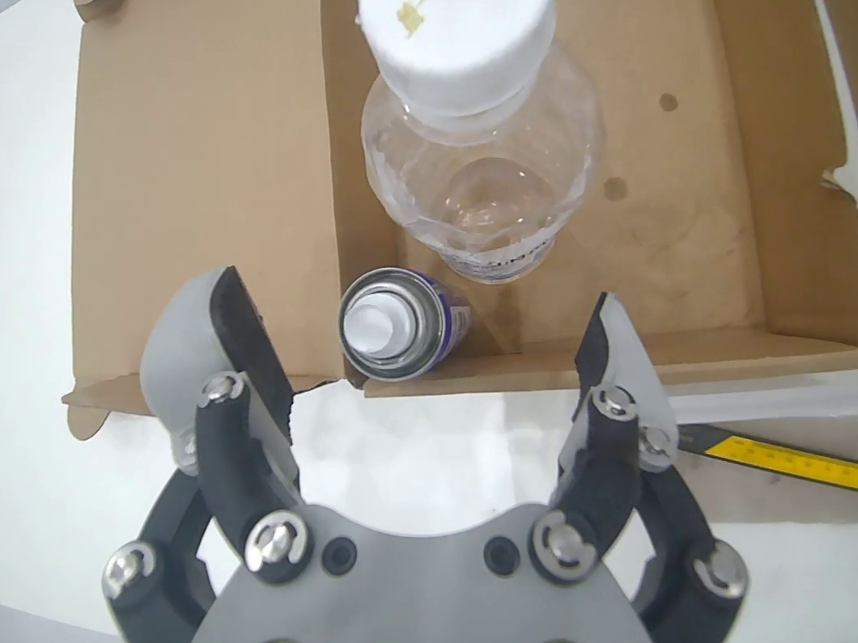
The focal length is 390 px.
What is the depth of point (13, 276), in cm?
32.8
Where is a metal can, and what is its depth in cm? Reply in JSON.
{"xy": [401, 319], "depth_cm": 12.9}
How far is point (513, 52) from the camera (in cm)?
5.4
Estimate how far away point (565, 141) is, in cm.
9.0
